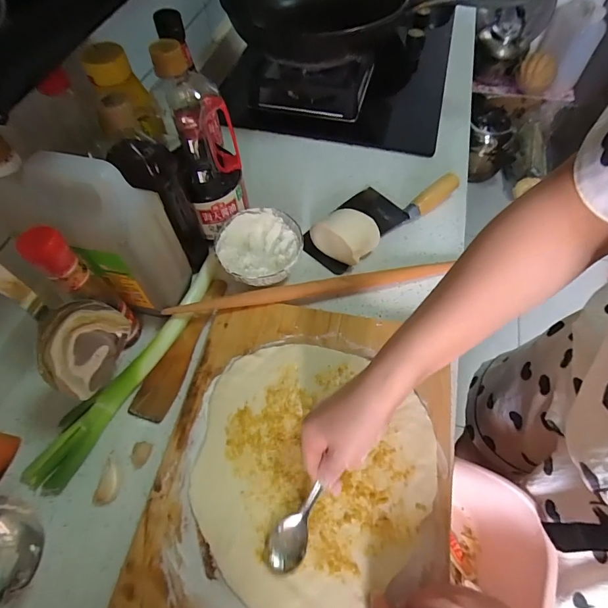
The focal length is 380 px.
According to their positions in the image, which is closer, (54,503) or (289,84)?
(54,503)

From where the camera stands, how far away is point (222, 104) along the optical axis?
0.452m

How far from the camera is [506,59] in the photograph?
1.681 metres

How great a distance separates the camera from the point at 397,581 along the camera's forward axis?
35.0 centimetres

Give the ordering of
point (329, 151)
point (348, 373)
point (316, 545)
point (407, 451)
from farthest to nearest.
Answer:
point (329, 151), point (348, 373), point (407, 451), point (316, 545)

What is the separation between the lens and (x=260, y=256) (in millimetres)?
525

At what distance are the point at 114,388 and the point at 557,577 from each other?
573 millimetres

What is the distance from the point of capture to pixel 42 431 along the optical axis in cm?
44.9

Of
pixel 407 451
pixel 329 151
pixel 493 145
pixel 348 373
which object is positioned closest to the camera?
pixel 407 451

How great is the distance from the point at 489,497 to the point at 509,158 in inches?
64.92

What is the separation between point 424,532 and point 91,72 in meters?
0.639

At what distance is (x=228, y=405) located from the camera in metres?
0.437

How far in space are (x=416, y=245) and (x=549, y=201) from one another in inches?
11.45

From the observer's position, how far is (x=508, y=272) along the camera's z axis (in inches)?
11.80

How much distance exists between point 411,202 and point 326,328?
265mm

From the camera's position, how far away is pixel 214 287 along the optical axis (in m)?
0.545

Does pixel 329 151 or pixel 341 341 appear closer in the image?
pixel 341 341

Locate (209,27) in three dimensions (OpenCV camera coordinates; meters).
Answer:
(-0.201, -0.589, 0.806)

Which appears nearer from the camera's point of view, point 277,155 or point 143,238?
point 143,238

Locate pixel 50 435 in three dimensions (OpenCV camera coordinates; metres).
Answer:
(-0.299, 0.155, 0.448)

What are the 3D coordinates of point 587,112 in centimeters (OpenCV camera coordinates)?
(121.0, -81.9, 161.7)

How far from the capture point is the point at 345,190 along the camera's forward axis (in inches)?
25.23

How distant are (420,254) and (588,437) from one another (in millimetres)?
340
